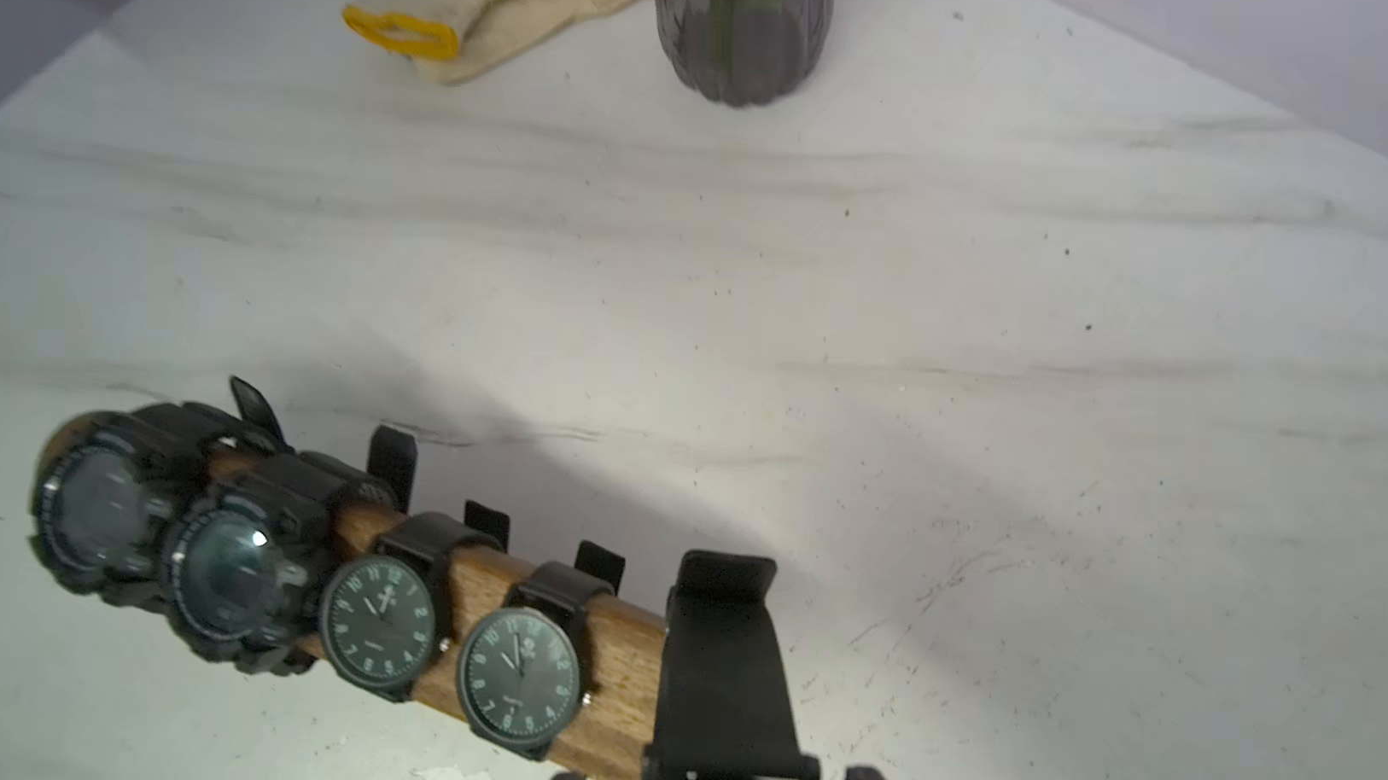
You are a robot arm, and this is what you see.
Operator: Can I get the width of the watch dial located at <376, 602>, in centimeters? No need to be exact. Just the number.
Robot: 4
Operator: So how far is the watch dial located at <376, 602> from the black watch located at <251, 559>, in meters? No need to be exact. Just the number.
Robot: 0.04
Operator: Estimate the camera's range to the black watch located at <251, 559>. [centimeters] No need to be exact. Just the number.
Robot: 18
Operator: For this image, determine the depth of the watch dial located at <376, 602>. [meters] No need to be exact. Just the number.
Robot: 0.18
